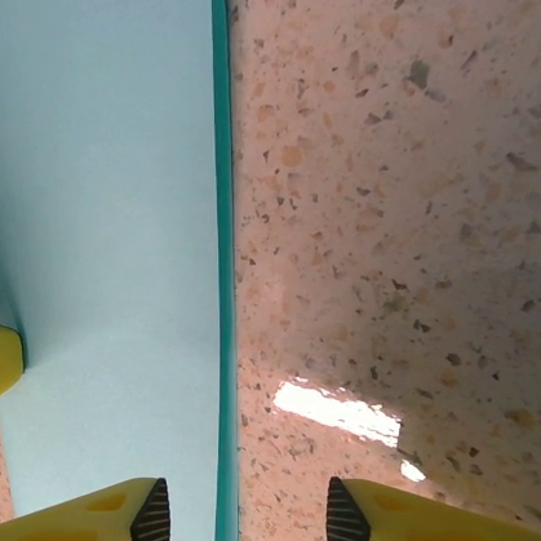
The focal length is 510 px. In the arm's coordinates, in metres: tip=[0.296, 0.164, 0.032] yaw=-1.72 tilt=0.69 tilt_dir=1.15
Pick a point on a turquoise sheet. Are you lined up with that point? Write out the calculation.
Turquoise sheet: at (93, 151)
Going straight down, the gripper lands at: (319, 444)
Offset right in the picture ≈ -0.065 m
Offset up in the picture ≈ 0.063 m
Picture right, in the arm's axes = (cos(yaw), sin(yaw)) = (cos(-1.72), sin(-1.72)) = (-0.149, -0.989)
Picture up, in the arm's axes = (-sin(yaw), cos(yaw)) = (0.989, -0.149)
Move = offset right × picture right + offset up × picture up = -0.065 × (-0.149, -0.989) + 0.063 × (0.989, -0.149) = (0.072, 0.055) m
New position = tip + move = (0.296, 0.164) + (0.072, 0.055) = (0.368, 0.219) m
Length of the move = √(0.072² + 0.055²) = 0.091 m
Lined up (within 0.02 m)? 0.091 ≥ 0.02, so no
